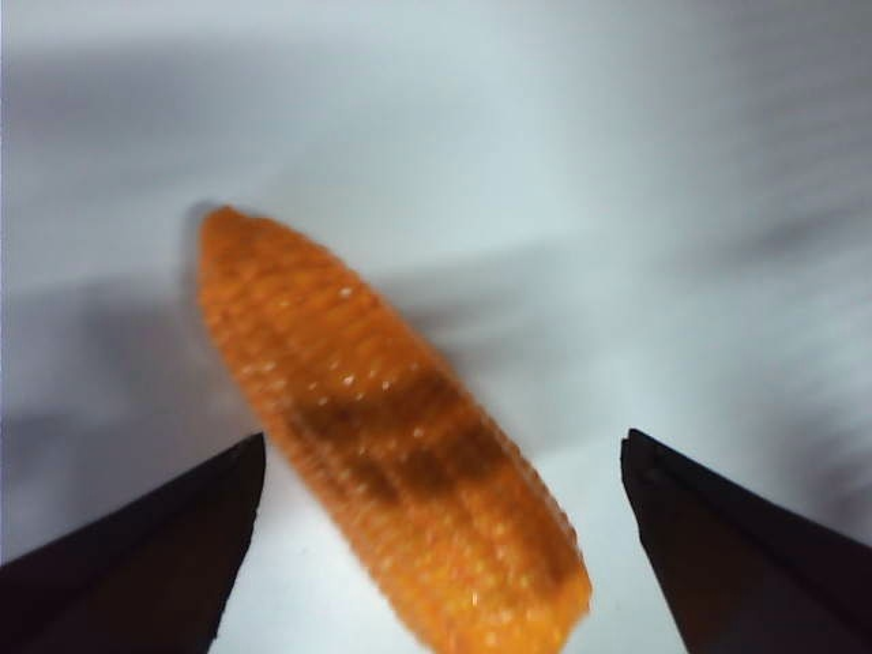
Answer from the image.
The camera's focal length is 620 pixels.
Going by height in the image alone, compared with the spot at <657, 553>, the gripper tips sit higher.
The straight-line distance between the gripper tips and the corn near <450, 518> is 0.02 meters.
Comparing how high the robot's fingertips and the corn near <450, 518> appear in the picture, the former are higher.
